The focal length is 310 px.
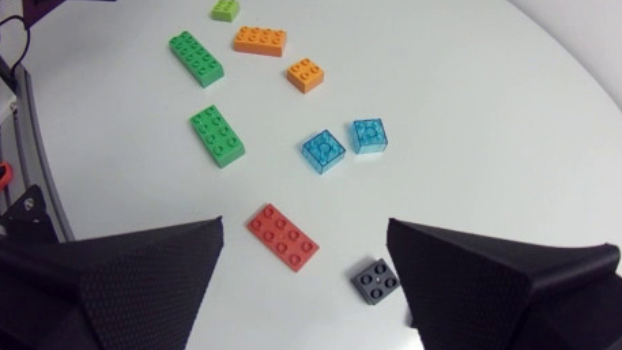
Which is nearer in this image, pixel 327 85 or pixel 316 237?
pixel 316 237

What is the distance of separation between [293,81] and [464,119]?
223 millimetres

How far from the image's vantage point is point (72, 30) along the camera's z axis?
394 mm

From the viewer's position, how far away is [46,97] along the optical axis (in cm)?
33.4

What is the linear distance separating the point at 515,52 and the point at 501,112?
17.1 cm

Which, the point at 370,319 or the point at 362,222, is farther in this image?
the point at 362,222

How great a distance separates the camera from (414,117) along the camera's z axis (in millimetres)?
354

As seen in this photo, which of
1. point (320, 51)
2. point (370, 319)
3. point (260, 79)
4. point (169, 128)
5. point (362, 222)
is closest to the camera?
point (370, 319)

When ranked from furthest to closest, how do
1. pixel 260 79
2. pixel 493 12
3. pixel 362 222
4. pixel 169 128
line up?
pixel 493 12 → pixel 260 79 → pixel 169 128 → pixel 362 222

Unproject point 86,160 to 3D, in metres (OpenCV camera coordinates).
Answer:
(-0.270, -0.011, 0.302)

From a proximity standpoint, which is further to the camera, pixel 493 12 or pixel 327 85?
pixel 493 12

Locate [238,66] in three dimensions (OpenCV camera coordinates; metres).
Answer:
(-0.092, -0.137, 0.368)

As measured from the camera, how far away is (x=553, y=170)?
13.37 inches

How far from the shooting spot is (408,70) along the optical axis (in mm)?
386

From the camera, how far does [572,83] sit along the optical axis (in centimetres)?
42.4

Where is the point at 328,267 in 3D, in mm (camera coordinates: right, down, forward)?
(16, 86, 280)

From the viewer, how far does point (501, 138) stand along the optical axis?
1.161 ft

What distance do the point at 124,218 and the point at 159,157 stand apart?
0.257 feet

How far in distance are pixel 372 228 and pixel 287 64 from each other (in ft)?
0.736

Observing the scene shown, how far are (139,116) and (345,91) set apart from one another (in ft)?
0.831

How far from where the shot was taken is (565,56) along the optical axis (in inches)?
18.06

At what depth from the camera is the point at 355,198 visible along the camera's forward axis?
1.016 ft

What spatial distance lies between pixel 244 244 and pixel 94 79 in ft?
1.061
